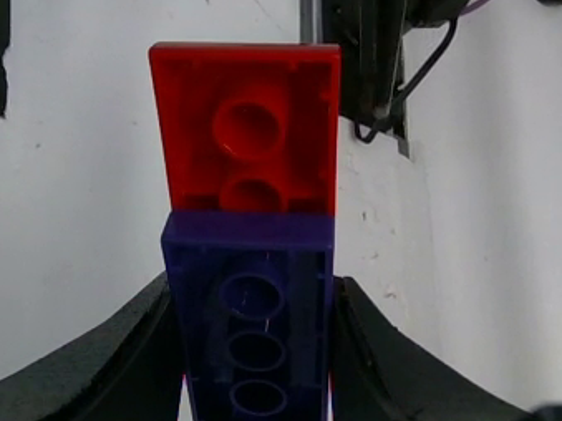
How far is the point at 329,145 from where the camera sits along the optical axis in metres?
0.114

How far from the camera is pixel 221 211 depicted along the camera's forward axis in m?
0.123

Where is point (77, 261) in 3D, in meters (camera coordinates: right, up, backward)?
(-0.120, -0.030, -0.381)

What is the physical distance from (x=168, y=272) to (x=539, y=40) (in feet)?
2.663

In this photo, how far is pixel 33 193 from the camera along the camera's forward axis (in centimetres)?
37.9

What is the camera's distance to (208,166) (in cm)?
12.0

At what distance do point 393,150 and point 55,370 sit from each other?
50.9cm

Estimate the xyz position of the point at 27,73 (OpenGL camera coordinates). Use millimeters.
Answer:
(-157, 85, -400)

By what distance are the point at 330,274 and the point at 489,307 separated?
52.3 cm

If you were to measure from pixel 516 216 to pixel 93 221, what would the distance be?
0.449 meters

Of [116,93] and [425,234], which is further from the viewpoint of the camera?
[425,234]

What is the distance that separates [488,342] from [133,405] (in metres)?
0.539

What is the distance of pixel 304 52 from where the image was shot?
4.18 inches

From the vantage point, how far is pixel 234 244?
116 millimetres

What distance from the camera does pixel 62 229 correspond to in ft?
1.253

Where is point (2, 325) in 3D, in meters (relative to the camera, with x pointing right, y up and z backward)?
(-0.149, -0.062, -0.346)

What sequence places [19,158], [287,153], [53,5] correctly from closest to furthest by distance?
1. [287,153]
2. [19,158]
3. [53,5]

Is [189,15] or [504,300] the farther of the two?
[504,300]

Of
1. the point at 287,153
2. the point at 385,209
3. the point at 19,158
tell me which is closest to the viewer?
the point at 287,153

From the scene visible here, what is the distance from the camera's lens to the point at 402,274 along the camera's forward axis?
53.0 cm

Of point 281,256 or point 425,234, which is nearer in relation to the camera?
point 281,256

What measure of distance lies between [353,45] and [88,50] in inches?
9.40

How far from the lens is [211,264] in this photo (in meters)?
0.120
